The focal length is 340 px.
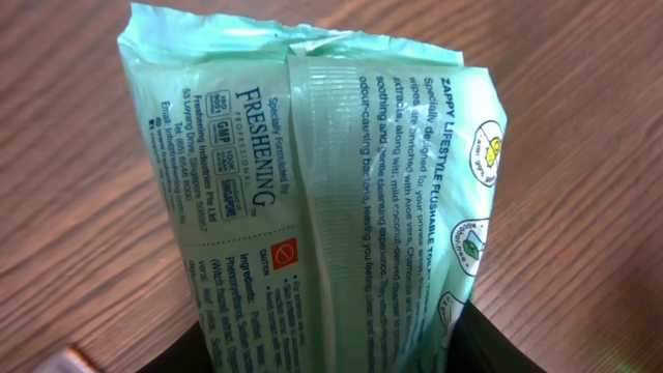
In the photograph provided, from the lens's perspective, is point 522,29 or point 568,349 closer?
point 522,29

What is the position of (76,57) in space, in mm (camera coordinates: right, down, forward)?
(-116, -59, 150)

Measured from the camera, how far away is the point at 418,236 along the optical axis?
6.7cm

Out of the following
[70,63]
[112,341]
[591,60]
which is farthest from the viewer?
[591,60]

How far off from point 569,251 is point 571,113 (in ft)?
0.28

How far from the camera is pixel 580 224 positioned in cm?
21.2

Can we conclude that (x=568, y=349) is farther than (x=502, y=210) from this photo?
Yes

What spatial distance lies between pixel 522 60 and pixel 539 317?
16.1cm

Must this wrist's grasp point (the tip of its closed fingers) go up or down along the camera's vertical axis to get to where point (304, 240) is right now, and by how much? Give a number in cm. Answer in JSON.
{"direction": "up", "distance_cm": 2.3}

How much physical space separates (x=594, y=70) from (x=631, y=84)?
0.03m

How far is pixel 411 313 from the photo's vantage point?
68 millimetres

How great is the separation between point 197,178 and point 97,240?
14.0cm

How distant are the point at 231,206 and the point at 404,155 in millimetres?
33

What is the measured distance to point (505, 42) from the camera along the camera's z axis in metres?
0.18

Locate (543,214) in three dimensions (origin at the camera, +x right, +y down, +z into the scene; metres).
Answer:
(0.130, 0.017, 0.206)

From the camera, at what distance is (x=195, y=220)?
2.41 inches

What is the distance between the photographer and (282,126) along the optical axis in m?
0.06

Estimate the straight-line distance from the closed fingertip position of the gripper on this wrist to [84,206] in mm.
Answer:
137

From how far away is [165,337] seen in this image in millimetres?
176

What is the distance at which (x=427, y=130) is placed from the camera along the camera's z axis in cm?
6.2

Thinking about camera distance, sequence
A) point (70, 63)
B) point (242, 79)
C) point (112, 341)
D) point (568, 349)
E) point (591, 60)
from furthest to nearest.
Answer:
point (568, 349), point (591, 60), point (112, 341), point (70, 63), point (242, 79)

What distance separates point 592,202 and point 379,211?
214mm

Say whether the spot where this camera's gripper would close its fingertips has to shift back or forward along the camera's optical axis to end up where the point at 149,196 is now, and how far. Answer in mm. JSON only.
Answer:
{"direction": "forward", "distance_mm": 69}

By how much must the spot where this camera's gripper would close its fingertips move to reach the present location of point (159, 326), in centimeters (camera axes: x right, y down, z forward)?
(-9.0, 3.9, 7.9)

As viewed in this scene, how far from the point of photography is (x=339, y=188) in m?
0.06

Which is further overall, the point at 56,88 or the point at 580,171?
the point at 580,171

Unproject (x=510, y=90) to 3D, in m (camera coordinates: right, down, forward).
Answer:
(0.101, -0.055, 0.190)
